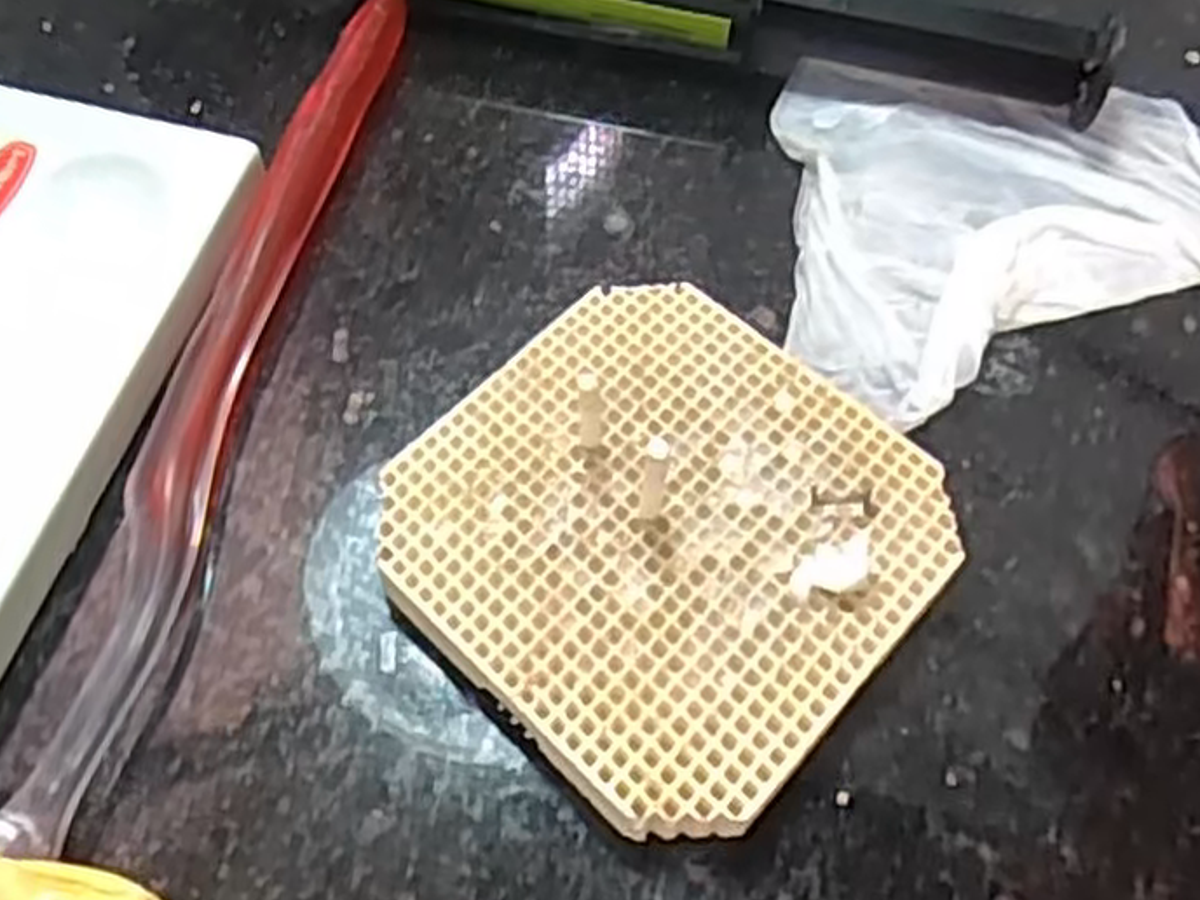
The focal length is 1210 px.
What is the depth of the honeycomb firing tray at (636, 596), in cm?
17.0
